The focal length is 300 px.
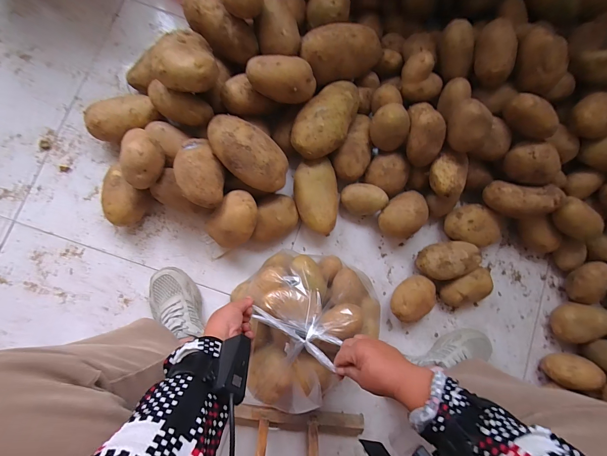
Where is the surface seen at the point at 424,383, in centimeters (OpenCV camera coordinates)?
(15.1, 19.5, 37.1)

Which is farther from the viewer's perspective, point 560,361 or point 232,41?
point 560,361

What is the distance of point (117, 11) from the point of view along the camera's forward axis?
744mm

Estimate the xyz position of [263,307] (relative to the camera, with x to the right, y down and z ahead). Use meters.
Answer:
(-0.067, 0.135, 0.502)

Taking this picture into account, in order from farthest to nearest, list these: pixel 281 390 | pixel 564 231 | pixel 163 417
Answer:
1. pixel 564 231
2. pixel 281 390
3. pixel 163 417

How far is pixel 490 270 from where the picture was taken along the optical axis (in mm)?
725

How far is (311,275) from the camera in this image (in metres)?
0.567

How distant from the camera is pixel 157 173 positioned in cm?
59.0

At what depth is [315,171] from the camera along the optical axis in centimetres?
64.6

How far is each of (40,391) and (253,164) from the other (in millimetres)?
425

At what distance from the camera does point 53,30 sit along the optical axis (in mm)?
734

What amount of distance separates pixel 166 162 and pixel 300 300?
0.405 metres

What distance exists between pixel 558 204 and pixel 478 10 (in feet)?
1.624

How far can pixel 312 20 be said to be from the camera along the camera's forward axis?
653 mm

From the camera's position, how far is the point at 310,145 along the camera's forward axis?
605 mm

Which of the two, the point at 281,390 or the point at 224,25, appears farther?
the point at 224,25

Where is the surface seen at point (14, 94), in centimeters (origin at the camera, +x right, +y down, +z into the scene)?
(-67.8, -31.2, 69.5)

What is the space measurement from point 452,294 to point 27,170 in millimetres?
1002

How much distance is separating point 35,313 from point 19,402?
527mm

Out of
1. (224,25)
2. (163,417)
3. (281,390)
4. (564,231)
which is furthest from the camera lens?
(564,231)

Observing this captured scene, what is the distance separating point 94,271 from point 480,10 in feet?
3.559

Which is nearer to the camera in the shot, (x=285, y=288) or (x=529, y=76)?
(x=285, y=288)

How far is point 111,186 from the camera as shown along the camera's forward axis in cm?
61.7
